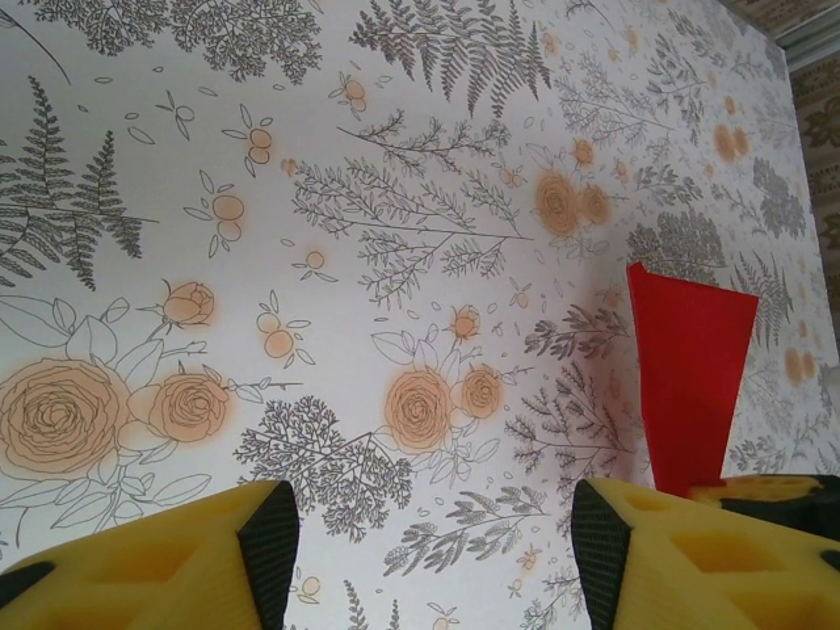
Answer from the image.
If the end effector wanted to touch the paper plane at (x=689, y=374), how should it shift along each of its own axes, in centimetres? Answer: The gripper should go 15.4 cm right, 9.0 cm down and 18.6 cm forward.
